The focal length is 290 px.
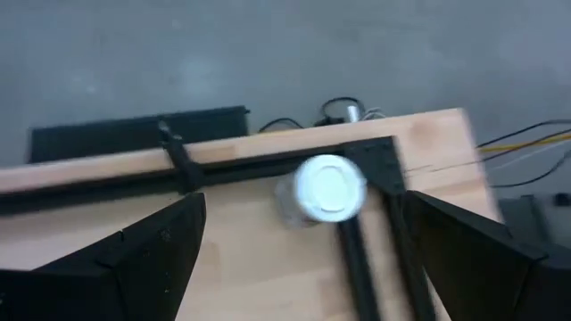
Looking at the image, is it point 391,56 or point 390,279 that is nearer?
point 390,279

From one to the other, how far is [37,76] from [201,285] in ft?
4.352

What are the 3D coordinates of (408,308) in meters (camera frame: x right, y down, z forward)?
(0.118, 0.143, 0.275)

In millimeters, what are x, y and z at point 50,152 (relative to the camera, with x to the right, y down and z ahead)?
(-545, -13, 670)

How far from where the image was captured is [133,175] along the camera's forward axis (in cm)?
26.5

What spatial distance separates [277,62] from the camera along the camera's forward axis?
4.245 feet

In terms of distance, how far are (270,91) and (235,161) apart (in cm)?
102.2

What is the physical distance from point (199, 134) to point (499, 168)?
1.332 metres

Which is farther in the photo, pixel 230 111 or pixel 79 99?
pixel 79 99

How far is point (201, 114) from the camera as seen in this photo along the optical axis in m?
0.742

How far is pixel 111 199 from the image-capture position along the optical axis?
0.872ft

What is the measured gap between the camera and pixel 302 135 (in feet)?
1.017

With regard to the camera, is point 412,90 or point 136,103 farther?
point 412,90

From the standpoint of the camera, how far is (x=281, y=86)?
1269 mm

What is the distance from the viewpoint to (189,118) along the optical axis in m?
0.738

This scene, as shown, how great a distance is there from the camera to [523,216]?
49.18 inches

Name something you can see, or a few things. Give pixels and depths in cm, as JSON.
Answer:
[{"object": "white bottle", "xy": [329, 188], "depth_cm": 19.3}]

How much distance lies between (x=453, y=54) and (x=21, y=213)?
1.693 meters
